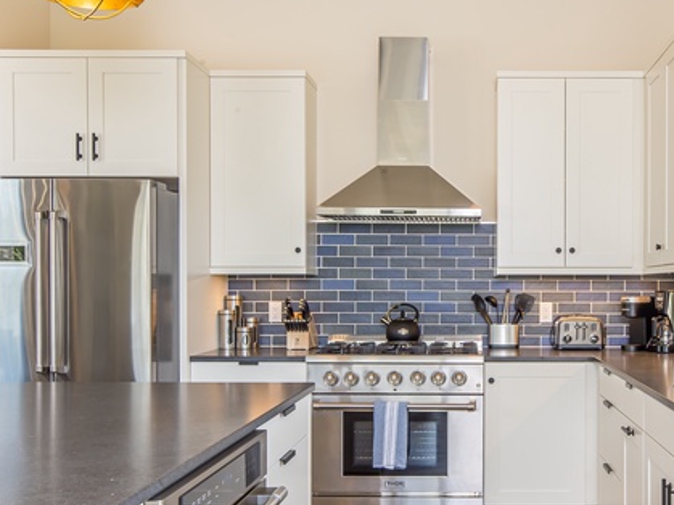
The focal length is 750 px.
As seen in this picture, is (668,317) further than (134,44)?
No

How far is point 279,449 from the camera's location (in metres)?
2.34

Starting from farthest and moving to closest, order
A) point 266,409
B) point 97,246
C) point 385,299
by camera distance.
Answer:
point 385,299, point 97,246, point 266,409

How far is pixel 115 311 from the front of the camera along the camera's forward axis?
12.2ft

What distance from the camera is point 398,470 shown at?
375 cm

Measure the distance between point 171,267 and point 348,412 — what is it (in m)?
1.13

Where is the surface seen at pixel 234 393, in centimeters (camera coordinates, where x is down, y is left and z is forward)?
(45, 31, 242)

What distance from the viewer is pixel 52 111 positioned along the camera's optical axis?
411cm

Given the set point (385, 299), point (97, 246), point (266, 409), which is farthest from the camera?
point (385, 299)

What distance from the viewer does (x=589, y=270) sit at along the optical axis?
13.0ft

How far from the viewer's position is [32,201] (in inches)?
149

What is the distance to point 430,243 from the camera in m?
4.37

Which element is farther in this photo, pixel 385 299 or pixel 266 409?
pixel 385 299

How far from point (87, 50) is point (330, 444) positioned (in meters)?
2.55

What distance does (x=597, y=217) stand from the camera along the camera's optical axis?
3.93 meters

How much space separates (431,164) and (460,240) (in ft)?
1.55

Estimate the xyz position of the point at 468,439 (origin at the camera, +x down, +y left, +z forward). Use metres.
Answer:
(0.96, -0.68, 3.70)

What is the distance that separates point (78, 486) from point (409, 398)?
2.55 meters

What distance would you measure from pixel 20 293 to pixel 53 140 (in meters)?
0.83

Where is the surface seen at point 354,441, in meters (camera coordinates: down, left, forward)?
(0.97, -0.11, 3.80)

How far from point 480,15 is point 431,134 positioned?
77 cm

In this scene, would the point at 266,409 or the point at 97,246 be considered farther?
the point at 97,246

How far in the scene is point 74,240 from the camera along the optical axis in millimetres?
3750
